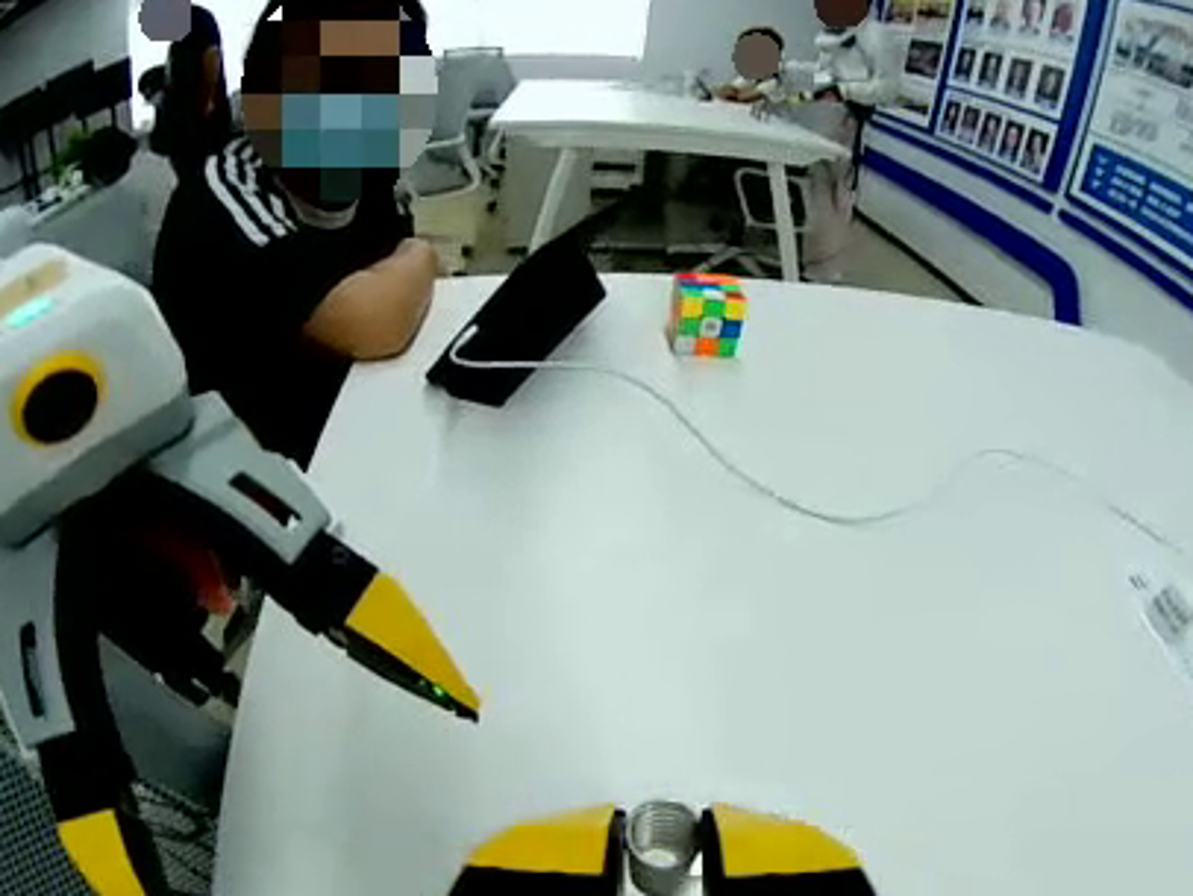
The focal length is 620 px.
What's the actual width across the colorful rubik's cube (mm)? About 61mm
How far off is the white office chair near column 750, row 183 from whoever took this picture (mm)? About 1994mm
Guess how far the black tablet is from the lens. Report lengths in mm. About 507mm
